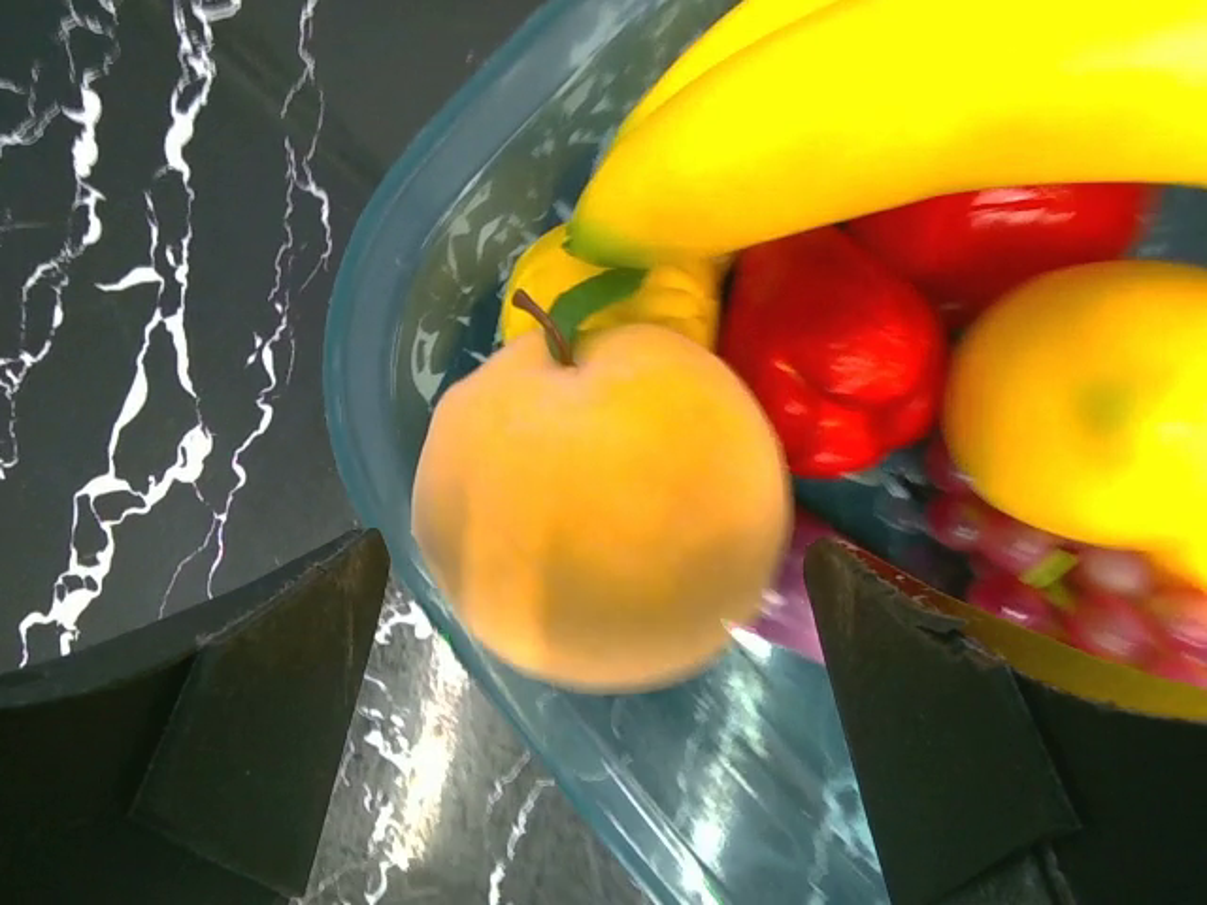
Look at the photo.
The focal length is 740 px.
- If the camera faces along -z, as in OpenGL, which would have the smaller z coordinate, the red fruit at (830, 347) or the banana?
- The red fruit
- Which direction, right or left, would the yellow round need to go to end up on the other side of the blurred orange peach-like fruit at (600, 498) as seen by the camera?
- Left
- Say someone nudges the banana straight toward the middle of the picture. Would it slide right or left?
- Left
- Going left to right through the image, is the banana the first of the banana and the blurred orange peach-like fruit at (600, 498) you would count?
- No
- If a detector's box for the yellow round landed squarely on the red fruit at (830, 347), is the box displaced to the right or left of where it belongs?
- Left
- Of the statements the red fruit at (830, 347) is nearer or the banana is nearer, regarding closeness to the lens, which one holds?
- The banana is nearer
